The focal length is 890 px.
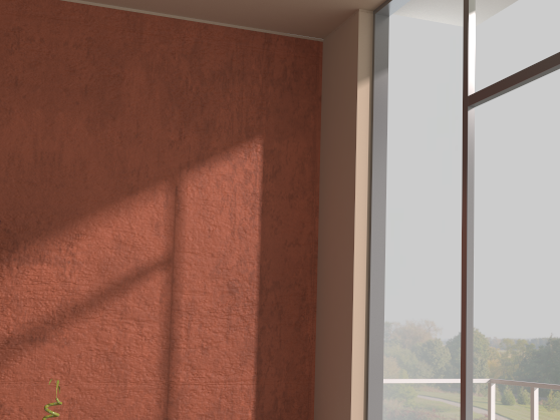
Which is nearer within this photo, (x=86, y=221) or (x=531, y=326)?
(x=86, y=221)

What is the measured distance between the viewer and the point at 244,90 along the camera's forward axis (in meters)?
5.40

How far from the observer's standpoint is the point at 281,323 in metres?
5.29

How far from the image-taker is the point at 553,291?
20588 mm

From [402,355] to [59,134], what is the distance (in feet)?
58.0

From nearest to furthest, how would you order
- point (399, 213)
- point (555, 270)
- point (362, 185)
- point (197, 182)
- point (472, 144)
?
point (472, 144) < point (362, 185) < point (197, 182) < point (555, 270) < point (399, 213)

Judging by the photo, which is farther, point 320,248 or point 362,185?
point 320,248

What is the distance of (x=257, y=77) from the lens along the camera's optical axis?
17.8 feet

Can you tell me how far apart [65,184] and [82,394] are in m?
1.14

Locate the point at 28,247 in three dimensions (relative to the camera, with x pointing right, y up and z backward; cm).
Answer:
(-134, -20, -492)

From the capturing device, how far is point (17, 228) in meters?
4.91

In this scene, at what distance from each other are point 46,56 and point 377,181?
1941 millimetres

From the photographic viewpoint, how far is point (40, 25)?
16.7ft

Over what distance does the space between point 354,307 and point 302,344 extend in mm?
622

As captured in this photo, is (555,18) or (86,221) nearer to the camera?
(86,221)

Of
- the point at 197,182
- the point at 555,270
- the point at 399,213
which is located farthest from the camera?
the point at 399,213

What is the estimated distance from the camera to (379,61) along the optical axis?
16.5 ft

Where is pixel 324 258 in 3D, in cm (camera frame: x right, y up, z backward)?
(27, -29, -529)

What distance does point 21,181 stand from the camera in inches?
195

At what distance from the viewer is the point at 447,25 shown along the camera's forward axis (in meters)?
22.5

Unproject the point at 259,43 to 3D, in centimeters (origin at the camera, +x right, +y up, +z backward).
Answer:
(-12, 100, -547)

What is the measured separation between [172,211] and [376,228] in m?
1.18

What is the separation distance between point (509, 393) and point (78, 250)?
17452 mm
